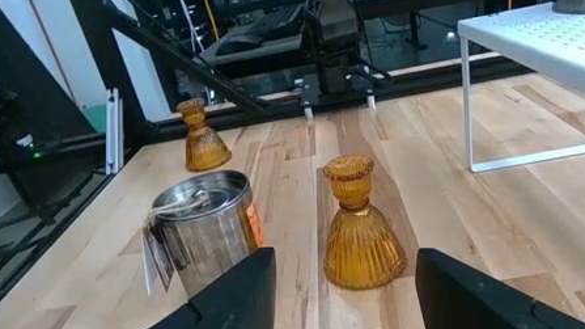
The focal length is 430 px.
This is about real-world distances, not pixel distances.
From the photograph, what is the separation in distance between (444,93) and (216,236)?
53.2cm

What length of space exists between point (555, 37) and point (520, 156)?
206 mm

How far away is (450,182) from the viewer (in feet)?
1.450

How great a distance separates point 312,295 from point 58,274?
28.6 cm

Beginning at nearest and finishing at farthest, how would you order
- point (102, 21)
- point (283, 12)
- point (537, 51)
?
point (537, 51) < point (102, 21) < point (283, 12)

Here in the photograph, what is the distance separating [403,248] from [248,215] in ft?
0.456

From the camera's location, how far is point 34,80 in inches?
101.83

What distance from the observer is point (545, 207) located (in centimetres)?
36.7

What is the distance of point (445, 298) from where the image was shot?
84mm

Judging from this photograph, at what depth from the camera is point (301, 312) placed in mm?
316

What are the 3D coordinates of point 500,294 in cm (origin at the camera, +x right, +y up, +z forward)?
(3.8, -2.4, 7.4)

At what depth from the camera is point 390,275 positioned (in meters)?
0.323

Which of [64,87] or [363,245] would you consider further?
[64,87]

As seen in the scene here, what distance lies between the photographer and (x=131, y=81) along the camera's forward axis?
2.452ft

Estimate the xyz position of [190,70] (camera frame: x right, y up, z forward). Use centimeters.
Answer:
(-17.1, 15.8, 73.9)

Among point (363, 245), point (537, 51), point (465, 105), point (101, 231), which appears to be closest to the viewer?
point (537, 51)

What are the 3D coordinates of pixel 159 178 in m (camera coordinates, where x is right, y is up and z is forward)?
(-0.194, -0.022, 0.631)

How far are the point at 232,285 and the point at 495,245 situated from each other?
314 millimetres

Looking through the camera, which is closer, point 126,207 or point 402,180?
point 402,180

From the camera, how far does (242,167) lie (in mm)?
599

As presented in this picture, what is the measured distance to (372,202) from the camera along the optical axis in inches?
17.29

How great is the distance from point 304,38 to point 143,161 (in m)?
0.349

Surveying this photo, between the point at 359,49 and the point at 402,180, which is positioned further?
the point at 359,49
